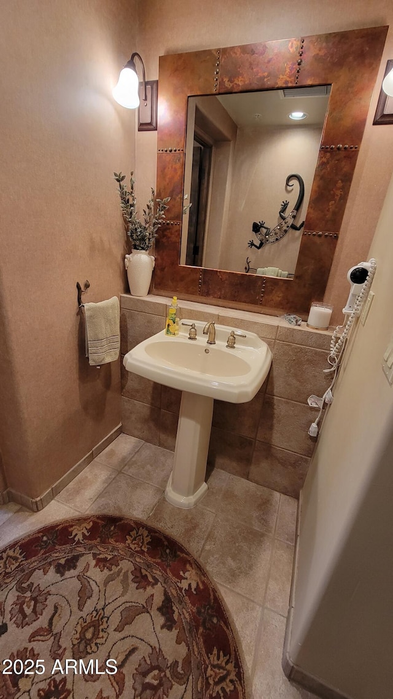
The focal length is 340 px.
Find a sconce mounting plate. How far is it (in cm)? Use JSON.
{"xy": [150, 107], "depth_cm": 168.7}
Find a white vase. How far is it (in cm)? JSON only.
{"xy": [139, 272], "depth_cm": 179.9}
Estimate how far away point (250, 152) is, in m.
1.552
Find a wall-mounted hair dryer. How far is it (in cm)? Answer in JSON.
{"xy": [356, 284], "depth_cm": 134.7}
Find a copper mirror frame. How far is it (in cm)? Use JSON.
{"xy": [330, 171], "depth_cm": 145.9}
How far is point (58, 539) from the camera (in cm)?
152.2
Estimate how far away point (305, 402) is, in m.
1.639
